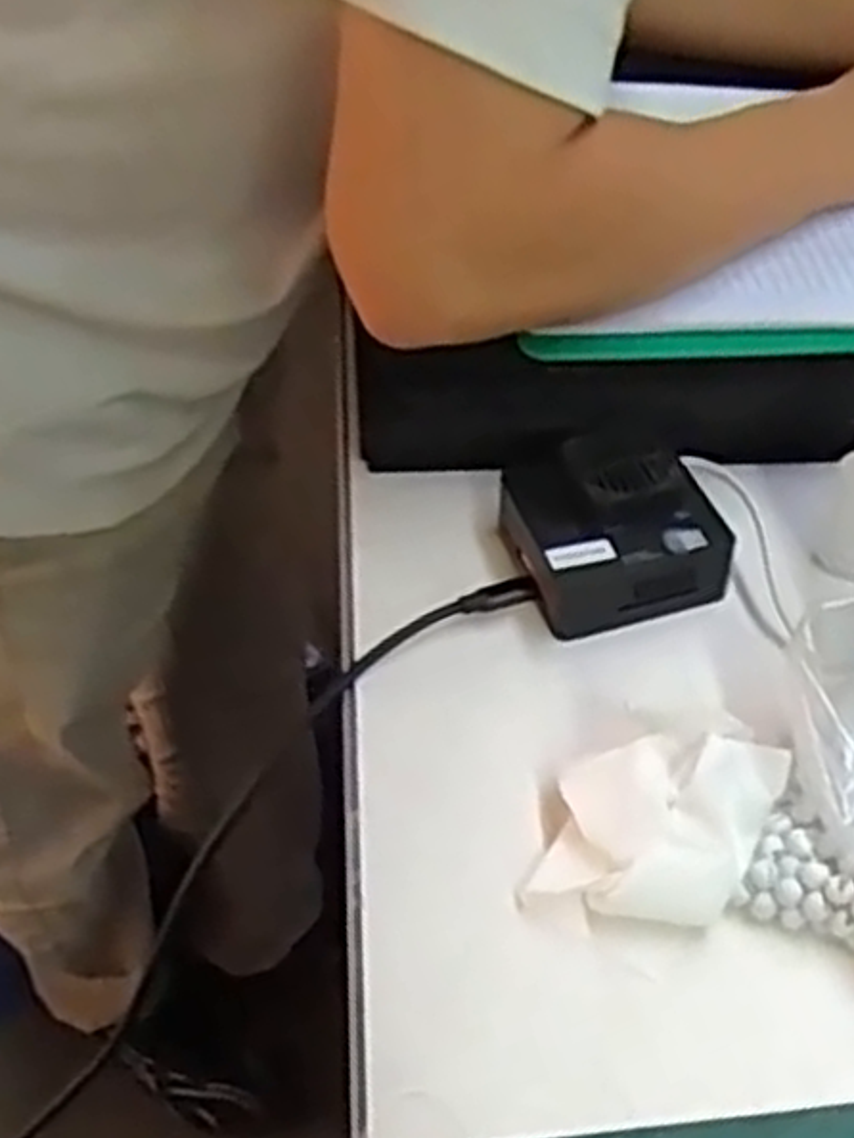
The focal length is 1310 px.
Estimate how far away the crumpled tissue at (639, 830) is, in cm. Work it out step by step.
Edges: (556, 781), (787, 781)
Physical span ≈ 7.6 cm
Span in pixels = 787 - 556 = 231 px
Distance = focal length * physical span / span in pixels = 1310 * 7.6 / 231 = 43.1 cm
